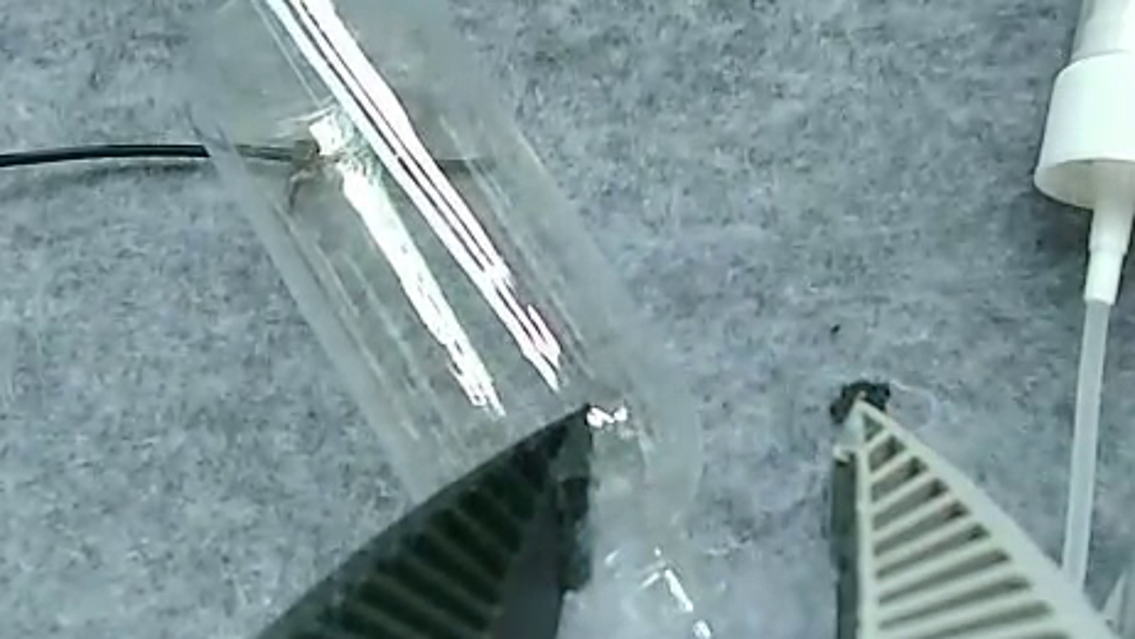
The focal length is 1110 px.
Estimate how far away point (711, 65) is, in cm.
18.6
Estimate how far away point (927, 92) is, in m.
0.18
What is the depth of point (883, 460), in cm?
12.5
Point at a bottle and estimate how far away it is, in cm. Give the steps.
Pixel: (458, 291)
Endpoints: (349, 388), (592, 244)
Size in the image = sqrt((592 - 349)^2 + (388 - 244)^2) = 282 px
Real size: about 4.8 cm
Distance = focal length * real size / size in the image = 1110 * 4.8 / 282 = 18.9 cm
